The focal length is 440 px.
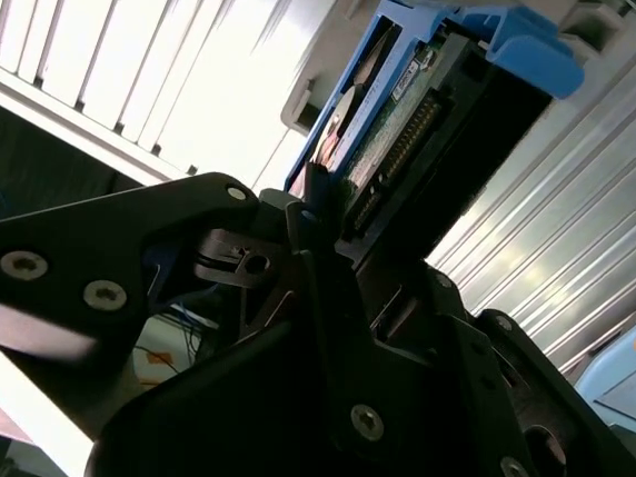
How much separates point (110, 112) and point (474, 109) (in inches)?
15.74

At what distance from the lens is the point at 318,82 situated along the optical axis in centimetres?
39.0

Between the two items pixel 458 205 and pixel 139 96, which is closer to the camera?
pixel 458 205

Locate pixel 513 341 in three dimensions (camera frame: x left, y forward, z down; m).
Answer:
(-0.052, 0.117, 0.028)

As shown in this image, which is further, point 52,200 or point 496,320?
point 52,200

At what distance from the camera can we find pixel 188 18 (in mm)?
376

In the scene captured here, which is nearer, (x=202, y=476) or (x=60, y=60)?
(x=202, y=476)

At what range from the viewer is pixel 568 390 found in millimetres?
107

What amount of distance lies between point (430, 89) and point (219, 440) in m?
0.094

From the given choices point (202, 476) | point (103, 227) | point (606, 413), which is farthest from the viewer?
point (606, 413)

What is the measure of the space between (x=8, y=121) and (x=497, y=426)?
1509 millimetres

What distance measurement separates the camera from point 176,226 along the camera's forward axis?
0.094m

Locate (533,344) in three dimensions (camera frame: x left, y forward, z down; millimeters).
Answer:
(-59, 120, 29)

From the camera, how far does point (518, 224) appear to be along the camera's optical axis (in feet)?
1.517

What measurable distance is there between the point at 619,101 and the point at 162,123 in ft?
1.392

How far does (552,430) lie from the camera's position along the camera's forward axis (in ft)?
0.328

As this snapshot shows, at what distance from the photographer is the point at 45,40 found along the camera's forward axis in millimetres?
388

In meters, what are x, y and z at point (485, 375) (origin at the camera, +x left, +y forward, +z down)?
(-0.034, 0.088, 0.028)

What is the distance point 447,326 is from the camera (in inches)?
3.97

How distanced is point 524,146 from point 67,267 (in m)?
0.432

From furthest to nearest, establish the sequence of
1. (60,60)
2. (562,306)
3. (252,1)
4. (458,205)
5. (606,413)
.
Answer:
(606,413)
(562,306)
(60,60)
(252,1)
(458,205)

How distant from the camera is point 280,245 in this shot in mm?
114

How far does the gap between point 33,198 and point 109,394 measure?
1.540m
